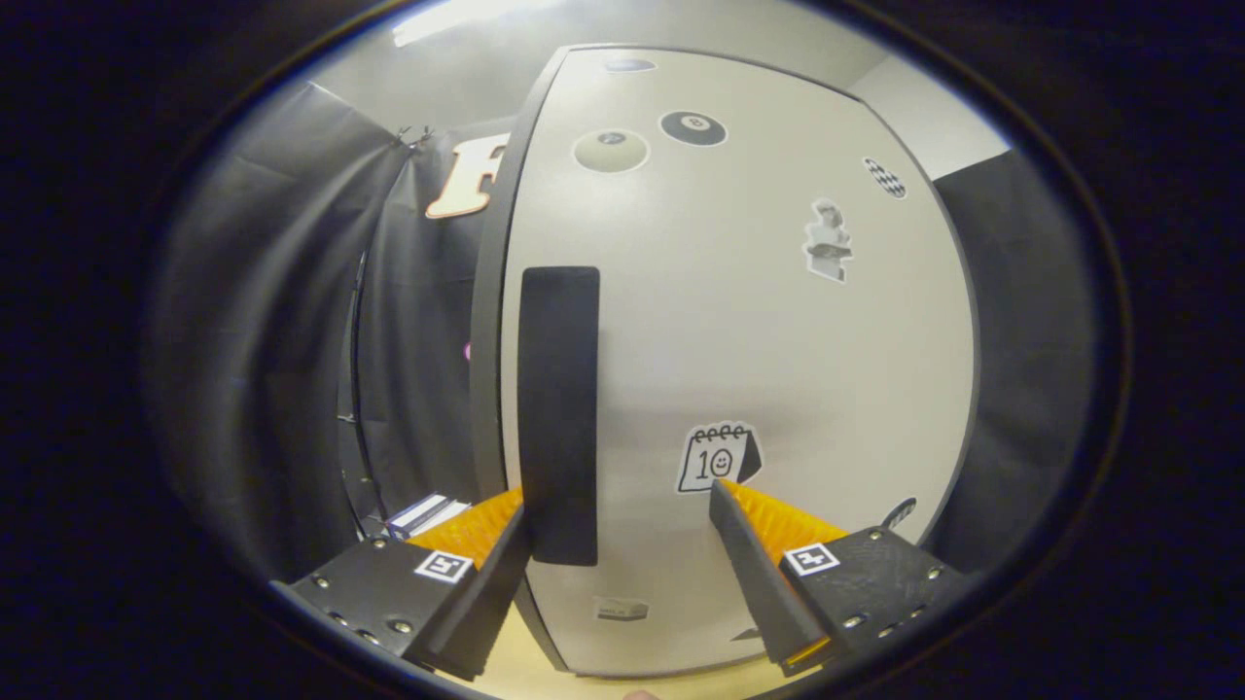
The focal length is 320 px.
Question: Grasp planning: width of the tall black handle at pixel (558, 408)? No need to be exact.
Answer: I'd say 29 mm.

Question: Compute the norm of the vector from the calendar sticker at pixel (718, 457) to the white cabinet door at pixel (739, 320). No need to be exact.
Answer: About 76 mm.

